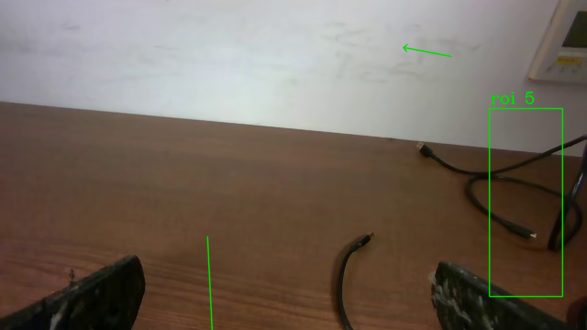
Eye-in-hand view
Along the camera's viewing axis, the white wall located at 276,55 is 56.5 cm out.
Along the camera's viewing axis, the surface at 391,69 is 55.2 cm out.
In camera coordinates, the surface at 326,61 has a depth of 55.9 cm.
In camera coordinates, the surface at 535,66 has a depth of 51.3 cm.
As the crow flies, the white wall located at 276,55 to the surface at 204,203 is 31.9 cm.
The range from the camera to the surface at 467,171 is 50.5 cm.
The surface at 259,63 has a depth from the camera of 57.6 cm.
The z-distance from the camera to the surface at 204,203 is 39.9 cm.
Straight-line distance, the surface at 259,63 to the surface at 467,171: 42.4 cm.
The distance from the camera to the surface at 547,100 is 54.4 cm.
